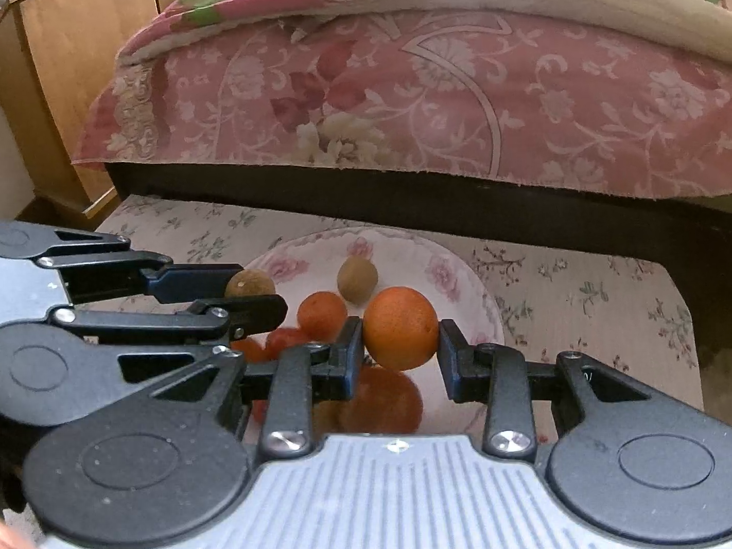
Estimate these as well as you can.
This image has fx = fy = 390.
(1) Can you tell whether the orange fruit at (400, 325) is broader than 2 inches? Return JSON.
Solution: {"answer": false}
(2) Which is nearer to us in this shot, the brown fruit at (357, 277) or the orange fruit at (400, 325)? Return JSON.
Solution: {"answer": "orange fruit"}
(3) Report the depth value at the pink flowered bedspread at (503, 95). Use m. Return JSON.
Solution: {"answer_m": 0.235}
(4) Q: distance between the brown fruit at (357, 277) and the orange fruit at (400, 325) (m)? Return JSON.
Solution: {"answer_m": 0.117}
